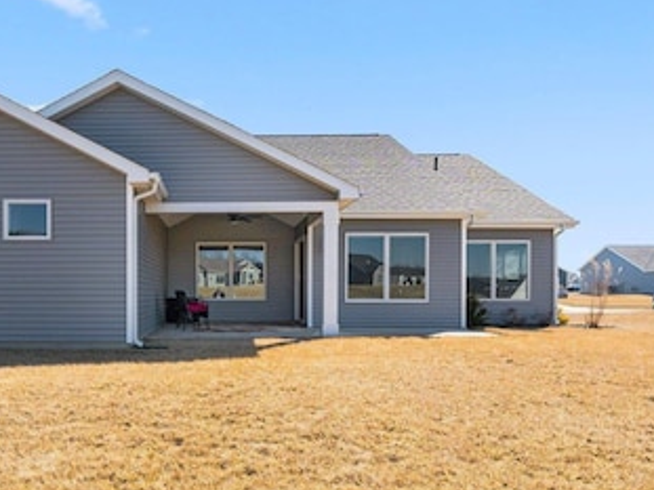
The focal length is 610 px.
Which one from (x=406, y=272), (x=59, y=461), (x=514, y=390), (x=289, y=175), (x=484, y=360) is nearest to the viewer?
(x=59, y=461)

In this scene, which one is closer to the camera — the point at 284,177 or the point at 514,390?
the point at 514,390

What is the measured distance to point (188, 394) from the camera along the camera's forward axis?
6.71 meters

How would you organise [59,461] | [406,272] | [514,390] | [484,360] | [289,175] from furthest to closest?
1. [406,272]
2. [289,175]
3. [484,360]
4. [514,390]
5. [59,461]

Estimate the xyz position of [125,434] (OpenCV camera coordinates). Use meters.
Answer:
(-1.82, 1.71, 5.14)

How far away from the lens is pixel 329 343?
11889 mm

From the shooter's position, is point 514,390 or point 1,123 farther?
point 1,123

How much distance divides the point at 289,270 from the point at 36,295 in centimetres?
812

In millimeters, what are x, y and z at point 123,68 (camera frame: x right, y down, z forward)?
(-4523, -3893, 13098)

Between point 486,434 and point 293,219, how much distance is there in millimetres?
11331

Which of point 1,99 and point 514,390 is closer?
point 514,390

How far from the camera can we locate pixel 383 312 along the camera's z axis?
1554 centimetres

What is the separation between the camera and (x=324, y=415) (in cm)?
600

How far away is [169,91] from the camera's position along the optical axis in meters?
13.1

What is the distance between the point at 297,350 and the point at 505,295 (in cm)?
976

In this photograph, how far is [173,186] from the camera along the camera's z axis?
13.1m

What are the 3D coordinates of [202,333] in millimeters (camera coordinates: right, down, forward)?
(-2822, 1991, 13317)

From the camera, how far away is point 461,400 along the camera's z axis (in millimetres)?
6958

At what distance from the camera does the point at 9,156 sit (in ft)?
34.3

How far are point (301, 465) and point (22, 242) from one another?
26.8 feet

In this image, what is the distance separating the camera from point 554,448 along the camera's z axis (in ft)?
17.7

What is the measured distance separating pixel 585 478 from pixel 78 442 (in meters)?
4.00

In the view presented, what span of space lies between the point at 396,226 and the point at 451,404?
9290 millimetres
